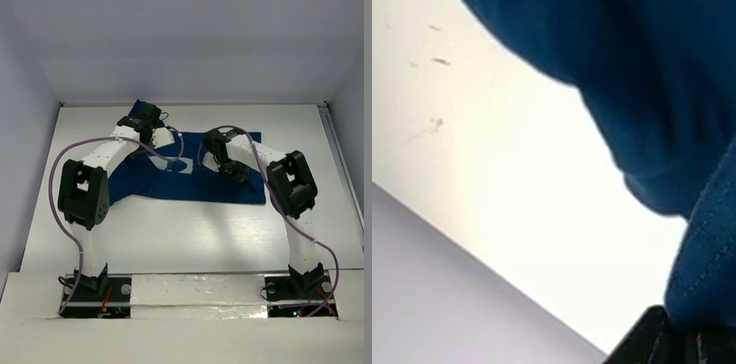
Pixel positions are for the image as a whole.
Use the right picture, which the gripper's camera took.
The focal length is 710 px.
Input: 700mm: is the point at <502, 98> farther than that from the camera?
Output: no
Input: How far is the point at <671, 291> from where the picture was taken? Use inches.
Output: approximately 5.2in
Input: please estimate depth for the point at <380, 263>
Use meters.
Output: approximately 0.528m
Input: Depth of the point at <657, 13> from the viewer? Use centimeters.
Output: approximately 22.9cm
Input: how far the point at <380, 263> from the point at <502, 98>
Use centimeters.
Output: approximately 23.2cm
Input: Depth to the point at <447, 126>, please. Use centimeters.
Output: approximately 39.8cm
